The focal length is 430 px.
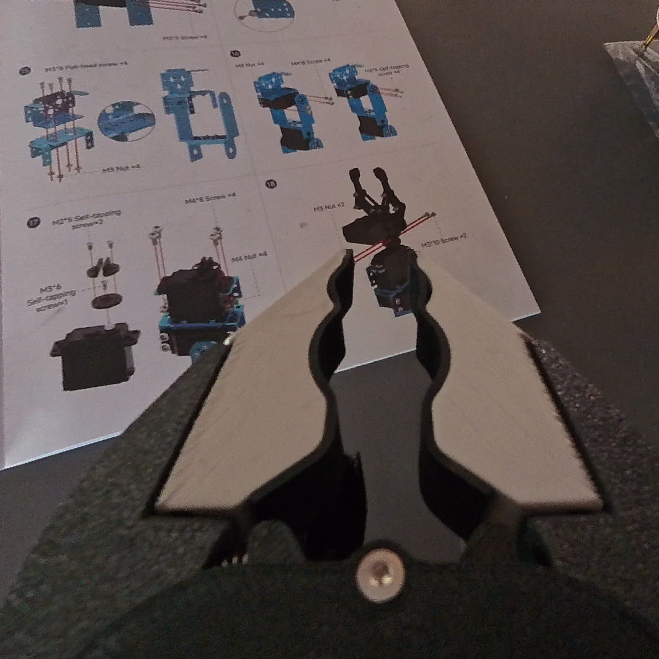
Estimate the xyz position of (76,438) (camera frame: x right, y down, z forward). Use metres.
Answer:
(-0.087, 0.037, 0.168)

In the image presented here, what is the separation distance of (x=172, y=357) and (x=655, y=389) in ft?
0.656

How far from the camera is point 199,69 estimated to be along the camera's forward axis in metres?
0.221

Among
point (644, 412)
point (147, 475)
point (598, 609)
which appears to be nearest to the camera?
point (598, 609)

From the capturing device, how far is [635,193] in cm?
20.0

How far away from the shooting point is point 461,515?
0.073 meters

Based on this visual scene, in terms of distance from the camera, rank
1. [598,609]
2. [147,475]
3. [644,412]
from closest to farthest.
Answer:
[598,609] < [147,475] < [644,412]

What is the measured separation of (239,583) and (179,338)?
0.445 feet

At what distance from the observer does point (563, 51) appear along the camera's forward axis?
23.1cm

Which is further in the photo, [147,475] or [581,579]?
[147,475]

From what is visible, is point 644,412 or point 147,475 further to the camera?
point 644,412

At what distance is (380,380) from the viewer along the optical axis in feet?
0.572

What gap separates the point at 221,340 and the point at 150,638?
0.132 m

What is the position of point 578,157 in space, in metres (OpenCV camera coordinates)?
(0.133, -0.092, 0.207)

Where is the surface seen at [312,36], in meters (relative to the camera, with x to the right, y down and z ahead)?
(-0.009, -0.165, 0.232)

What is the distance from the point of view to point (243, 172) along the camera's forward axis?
20.3 centimetres

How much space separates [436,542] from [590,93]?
0.816ft

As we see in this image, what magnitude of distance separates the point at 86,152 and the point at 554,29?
0.886 ft

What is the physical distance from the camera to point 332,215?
0.197 metres

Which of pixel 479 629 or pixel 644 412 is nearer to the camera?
pixel 479 629

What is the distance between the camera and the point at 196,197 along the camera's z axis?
0.198 meters

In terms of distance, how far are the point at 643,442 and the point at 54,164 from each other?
0.776 feet

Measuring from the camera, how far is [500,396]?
0.257ft
